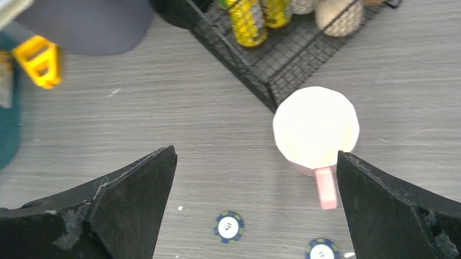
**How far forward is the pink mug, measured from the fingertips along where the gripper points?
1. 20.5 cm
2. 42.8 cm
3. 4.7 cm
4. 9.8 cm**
4

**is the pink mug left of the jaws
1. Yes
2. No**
2

